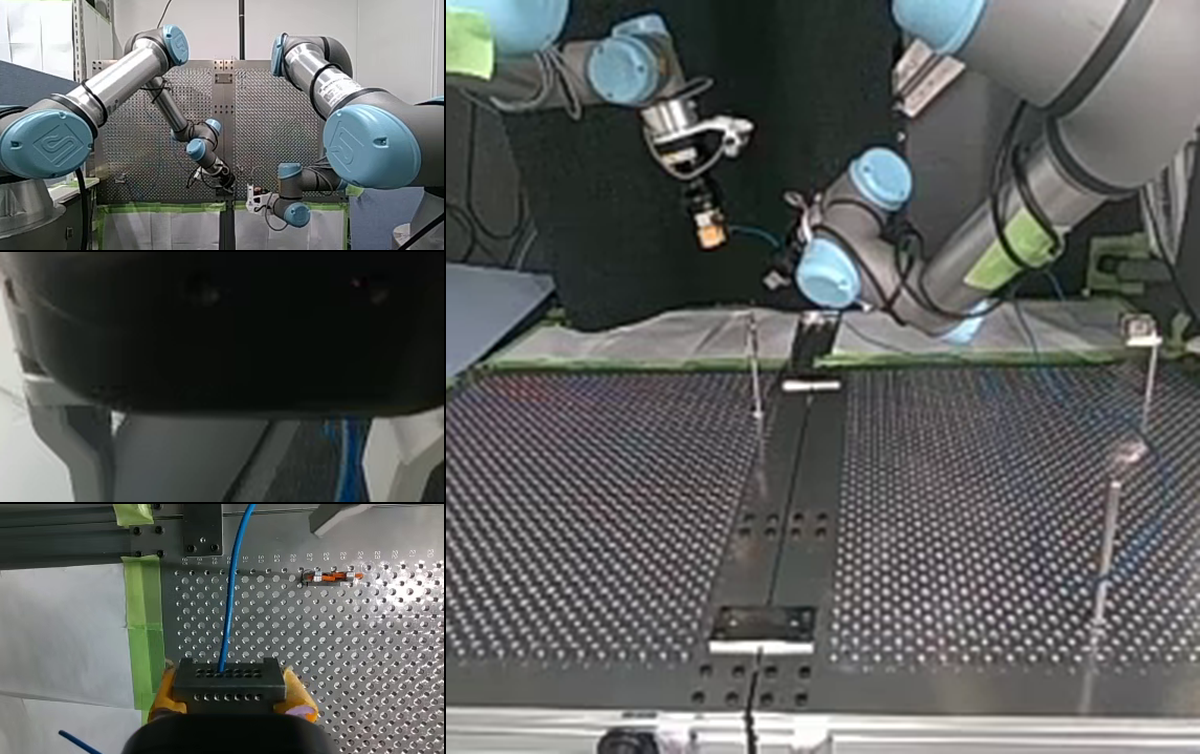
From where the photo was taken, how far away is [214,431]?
143.5cm

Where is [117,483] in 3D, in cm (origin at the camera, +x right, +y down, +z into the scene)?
(-21.4, 21.8, 152.5)

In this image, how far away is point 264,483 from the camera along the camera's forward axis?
131.9 cm

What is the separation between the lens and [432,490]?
0.834 meters

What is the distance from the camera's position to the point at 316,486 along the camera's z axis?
2.908ft

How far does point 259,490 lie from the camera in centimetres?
132.0

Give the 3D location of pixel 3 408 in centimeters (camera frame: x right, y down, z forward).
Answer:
(-40.2, 5.9, 137.7)

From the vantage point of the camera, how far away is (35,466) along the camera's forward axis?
4.751 ft

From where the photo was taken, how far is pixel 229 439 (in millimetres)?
1413

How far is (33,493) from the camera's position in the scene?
1453 millimetres

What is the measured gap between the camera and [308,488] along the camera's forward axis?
0.893m
